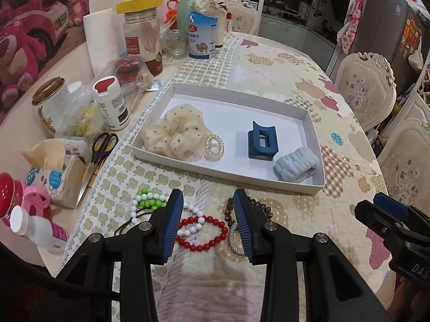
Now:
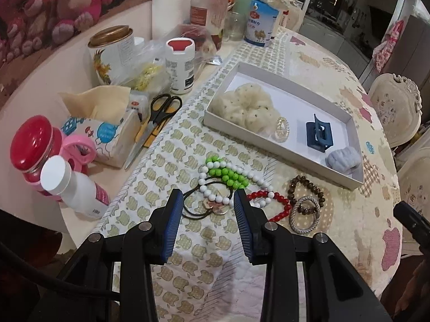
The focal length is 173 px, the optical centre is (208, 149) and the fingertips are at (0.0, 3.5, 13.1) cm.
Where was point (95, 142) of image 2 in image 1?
[48, 189]
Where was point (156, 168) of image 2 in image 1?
[98, 205]
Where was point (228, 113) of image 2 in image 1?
[151, 144]
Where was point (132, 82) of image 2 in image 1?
[73, 128]
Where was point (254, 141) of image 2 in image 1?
[183, 166]
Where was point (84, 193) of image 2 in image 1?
[43, 233]
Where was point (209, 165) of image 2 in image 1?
[137, 198]
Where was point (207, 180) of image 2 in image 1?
[139, 212]
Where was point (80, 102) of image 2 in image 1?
[32, 156]
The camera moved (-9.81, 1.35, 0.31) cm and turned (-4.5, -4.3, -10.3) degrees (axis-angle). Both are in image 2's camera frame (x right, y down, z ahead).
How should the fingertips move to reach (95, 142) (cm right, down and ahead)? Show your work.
Match in image 1: (48, 189)
Lens distortion: too large to triangulate
Estimated depth ≈ 21.3 cm
Right of the camera ≈ -16.6 cm
Down from the camera ≈ -0.9 cm
From the fingertips = (right, down, depth) − fingertips = (-16.6, -0.9, 21.3) − (0.0, 3.5, 13.1) = (-16.6, -4.4, 8.2) cm
If I closed now, would that point be between the fingertips? no
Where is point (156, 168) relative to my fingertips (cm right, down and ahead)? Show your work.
Match in image 1: (98, 205)
Lens distortion: too large to triangulate
Estimated depth ≈ 24.6 cm
Right of the camera ≈ -7.8 cm
Down from the camera ≈ 2.8 cm
From the fingertips = (right, down, depth) − fingertips = (-7.8, 2.8, 24.6) − (0.0, 3.5, 13.1) = (-7.8, -0.7, 11.5) cm
If I closed now, would that point be between the fingertips? no
